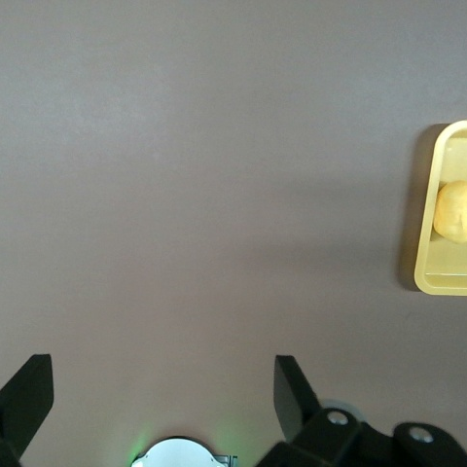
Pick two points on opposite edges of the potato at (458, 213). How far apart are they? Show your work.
Actual span ≈ 8.7 cm
Endpoints: (454, 241), (463, 180)
Span in pixels = √((463 - 454)² + (241 - 180)²) = 62 px
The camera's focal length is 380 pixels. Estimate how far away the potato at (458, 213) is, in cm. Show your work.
Depth = focal length × actual span / span in pixels = 380 × 8.7 / 62 = 53.3 cm
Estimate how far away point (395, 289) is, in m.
0.61
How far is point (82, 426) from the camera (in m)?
0.71
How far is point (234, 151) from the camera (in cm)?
57.6
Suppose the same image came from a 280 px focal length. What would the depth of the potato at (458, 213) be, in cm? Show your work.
Depth = focal length × actual span / span in pixels = 280 × 8.7 / 62 = 39.3 cm
